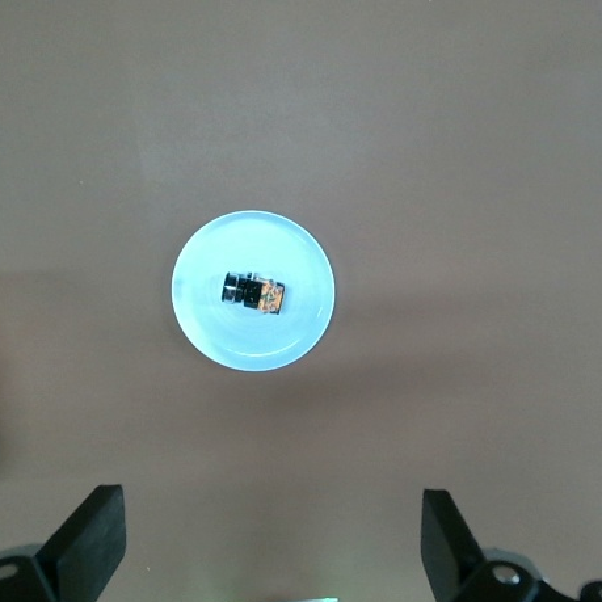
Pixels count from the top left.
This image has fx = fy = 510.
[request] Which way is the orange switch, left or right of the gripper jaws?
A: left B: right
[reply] A
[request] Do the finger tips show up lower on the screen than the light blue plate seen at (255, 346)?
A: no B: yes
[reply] B
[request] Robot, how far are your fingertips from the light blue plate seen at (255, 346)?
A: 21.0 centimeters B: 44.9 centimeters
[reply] B
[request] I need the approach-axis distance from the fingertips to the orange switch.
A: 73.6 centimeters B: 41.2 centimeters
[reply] B
